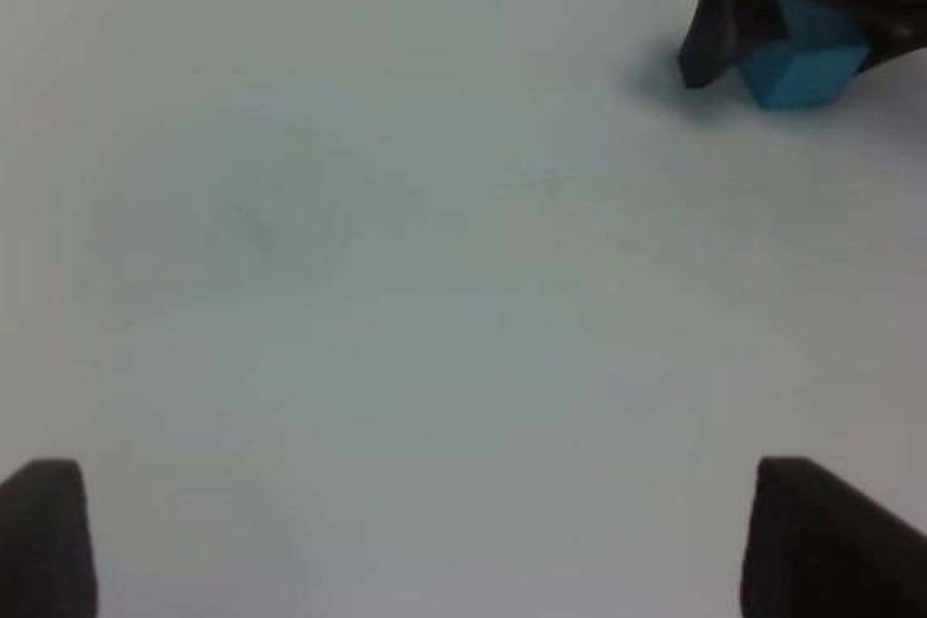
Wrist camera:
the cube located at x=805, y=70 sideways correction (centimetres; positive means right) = +18.1
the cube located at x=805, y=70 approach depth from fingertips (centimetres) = 35.3
